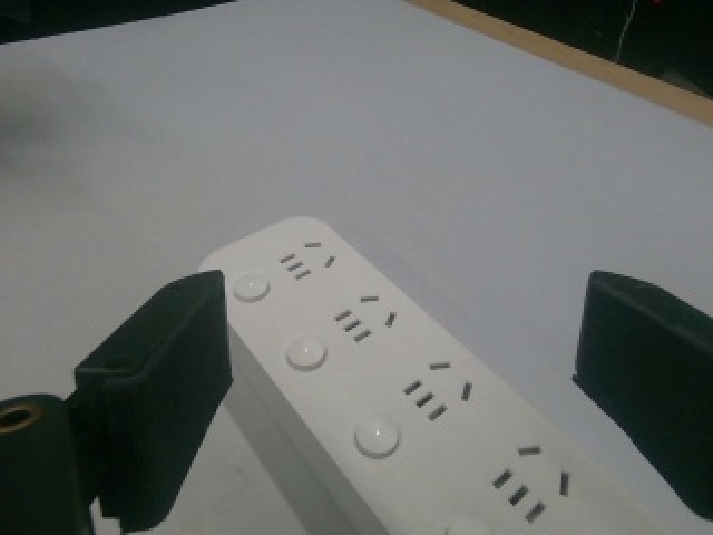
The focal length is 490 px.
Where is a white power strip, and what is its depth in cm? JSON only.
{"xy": [437, 458], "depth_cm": 15.9}
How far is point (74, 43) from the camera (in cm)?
47.2
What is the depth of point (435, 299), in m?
0.248
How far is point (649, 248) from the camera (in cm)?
28.0
